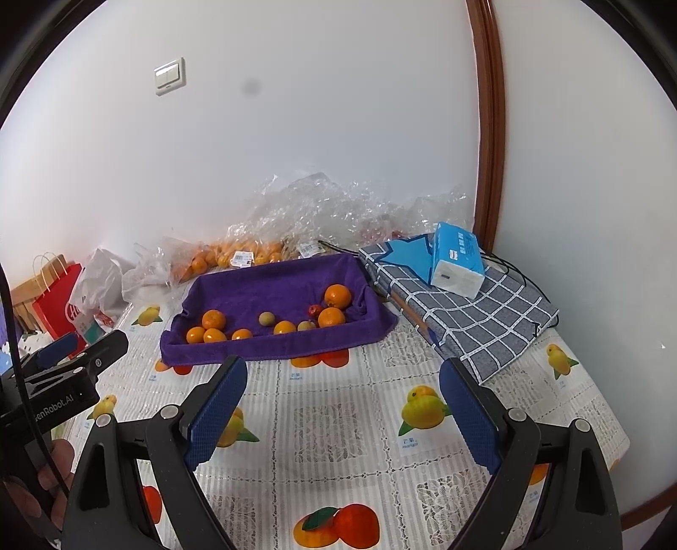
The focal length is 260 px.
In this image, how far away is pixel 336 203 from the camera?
0.598 m

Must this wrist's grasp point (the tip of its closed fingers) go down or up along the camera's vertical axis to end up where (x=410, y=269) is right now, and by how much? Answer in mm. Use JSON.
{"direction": "up", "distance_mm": 69}

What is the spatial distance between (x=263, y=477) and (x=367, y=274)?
15.46 inches

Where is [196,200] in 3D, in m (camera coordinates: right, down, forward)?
(-0.383, -0.228, 0.574)

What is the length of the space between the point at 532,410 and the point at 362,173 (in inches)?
23.53

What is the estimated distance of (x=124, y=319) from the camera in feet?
1.450

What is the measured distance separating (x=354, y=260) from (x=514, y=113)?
55.8 cm

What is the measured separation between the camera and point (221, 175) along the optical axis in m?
0.552

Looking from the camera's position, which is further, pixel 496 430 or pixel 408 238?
pixel 408 238

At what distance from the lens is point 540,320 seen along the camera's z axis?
329 millimetres

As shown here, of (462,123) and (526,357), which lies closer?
(526,357)

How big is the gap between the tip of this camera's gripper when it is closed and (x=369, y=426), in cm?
18.6

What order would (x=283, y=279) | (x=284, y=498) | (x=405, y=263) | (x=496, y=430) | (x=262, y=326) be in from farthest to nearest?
1. (x=283, y=279)
2. (x=405, y=263)
3. (x=262, y=326)
4. (x=284, y=498)
5. (x=496, y=430)

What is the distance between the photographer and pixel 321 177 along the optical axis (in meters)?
0.587

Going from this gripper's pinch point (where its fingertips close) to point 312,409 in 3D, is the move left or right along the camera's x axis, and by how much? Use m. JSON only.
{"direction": "left", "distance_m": 0.038}

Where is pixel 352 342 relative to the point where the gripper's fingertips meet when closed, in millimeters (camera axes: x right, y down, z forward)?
(12, 41, 236)

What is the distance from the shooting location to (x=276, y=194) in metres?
0.592

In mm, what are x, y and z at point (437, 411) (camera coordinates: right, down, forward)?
(113, 147, 272)

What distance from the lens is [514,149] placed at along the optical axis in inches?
19.02

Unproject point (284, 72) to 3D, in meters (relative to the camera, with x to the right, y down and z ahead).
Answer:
(-0.136, -0.493, 0.432)

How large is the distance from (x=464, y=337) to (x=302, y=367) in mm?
227

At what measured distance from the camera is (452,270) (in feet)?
1.314

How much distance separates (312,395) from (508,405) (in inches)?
10.04

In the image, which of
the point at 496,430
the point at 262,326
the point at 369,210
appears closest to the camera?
the point at 496,430

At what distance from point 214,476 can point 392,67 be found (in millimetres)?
814

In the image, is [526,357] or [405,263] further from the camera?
[405,263]

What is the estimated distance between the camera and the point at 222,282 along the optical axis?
1.626ft
